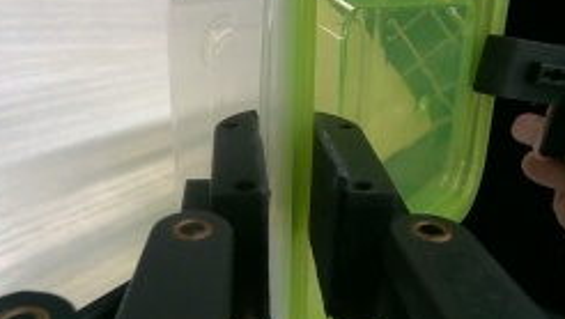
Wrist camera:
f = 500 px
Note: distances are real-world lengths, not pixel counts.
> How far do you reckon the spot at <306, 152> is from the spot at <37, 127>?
11.9 inches
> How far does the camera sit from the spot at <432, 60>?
8.1 inches
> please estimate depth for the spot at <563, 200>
10.9 inches
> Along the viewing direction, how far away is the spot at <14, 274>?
11.6 inches
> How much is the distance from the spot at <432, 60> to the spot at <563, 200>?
5.2 inches
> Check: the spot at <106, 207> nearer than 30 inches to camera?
yes
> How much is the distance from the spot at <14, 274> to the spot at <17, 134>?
4.0 inches
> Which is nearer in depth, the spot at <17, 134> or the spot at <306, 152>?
the spot at <306, 152>
